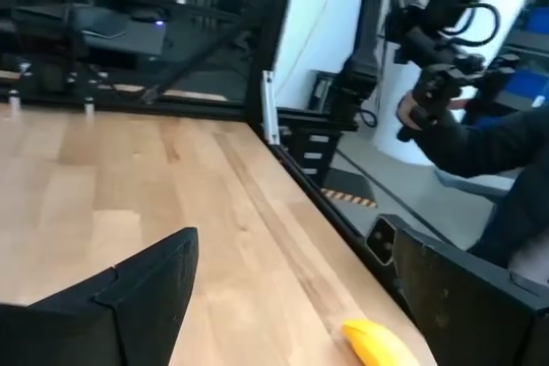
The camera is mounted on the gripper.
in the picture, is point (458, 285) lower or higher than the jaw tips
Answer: lower
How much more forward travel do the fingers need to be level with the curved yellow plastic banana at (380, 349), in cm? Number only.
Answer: 9.3
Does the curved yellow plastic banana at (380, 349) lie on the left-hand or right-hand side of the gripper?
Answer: right
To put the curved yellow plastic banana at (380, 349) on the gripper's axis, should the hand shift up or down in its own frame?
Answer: down
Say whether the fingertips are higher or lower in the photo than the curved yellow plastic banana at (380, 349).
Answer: higher
